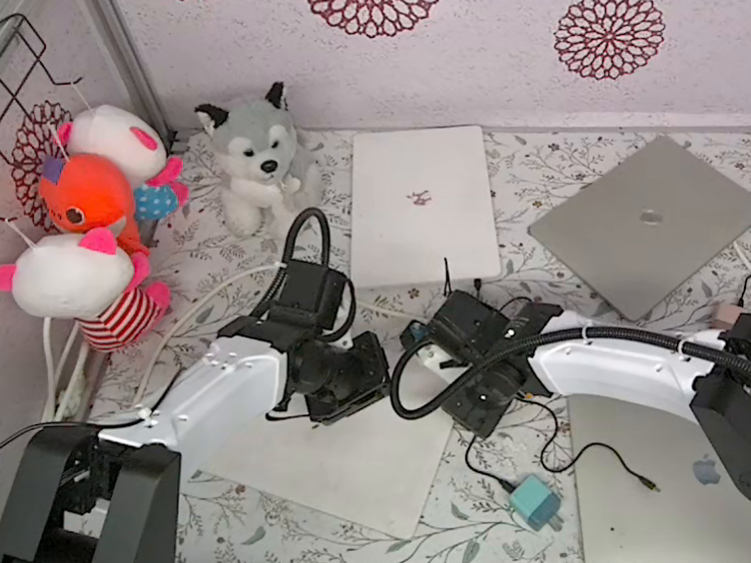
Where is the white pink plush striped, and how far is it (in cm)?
(93, 279), 82.1 cm
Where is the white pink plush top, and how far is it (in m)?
(117, 133), 0.952 m
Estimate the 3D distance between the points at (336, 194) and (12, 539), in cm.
74.5
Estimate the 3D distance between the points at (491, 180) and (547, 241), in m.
0.143
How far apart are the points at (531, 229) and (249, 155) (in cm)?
41.6
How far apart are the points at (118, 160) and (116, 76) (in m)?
0.228
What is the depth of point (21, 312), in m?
0.833
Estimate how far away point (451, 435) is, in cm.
90.3
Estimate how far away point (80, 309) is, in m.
0.832
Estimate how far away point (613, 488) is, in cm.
86.2
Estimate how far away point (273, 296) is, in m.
0.740
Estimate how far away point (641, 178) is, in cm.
118.7
